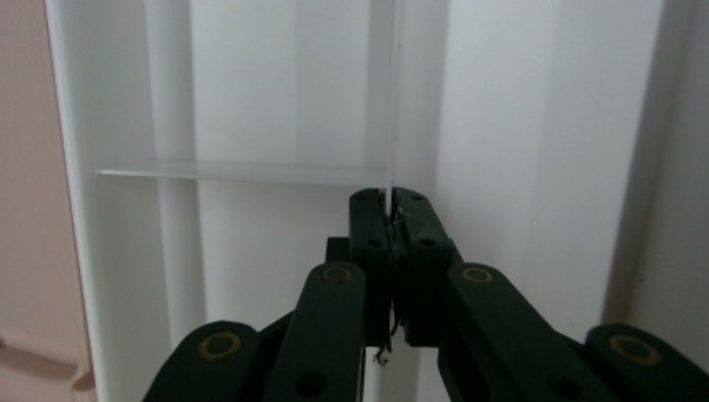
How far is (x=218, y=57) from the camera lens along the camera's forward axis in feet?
0.39

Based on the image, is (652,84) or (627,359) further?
(652,84)

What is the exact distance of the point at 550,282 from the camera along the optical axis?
4.69 inches

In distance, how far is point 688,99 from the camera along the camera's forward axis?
99 mm

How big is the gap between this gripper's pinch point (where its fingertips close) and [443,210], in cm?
2.1

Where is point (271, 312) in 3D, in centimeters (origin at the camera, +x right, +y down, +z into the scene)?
(-3.0, 4.0, 13.0)

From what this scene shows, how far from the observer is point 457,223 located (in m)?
0.12

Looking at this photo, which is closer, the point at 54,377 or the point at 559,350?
the point at 559,350

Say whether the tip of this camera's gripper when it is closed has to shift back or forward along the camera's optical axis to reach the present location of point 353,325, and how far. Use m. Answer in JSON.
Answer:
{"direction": "back", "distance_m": 0.055}

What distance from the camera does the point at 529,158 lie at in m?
0.11

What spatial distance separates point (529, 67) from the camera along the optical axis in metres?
0.11

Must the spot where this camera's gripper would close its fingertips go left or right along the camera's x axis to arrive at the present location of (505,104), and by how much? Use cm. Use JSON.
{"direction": "right", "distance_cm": 3.6}

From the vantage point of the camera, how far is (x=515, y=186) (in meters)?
0.11

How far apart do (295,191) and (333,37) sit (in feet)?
0.17

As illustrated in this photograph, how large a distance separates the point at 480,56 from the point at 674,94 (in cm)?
5.5

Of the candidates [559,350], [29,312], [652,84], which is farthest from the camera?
[29,312]

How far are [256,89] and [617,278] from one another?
132mm

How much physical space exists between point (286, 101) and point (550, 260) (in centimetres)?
10.1

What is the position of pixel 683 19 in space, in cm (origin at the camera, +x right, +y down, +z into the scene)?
(8.9, -4.9, 9.8)

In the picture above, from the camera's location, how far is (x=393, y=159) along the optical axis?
104 millimetres

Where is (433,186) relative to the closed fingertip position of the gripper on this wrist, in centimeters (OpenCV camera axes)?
(1.6, -1.2, 0.4)

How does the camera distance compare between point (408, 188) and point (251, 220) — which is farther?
point (251, 220)

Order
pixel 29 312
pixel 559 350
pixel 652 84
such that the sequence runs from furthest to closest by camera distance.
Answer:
pixel 29 312, pixel 652 84, pixel 559 350

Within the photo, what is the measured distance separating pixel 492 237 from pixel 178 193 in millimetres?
110

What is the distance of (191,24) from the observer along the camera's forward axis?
11.7cm

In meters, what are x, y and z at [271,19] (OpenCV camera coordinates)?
(-0.026, -0.057, 0.114)

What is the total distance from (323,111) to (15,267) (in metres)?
0.14
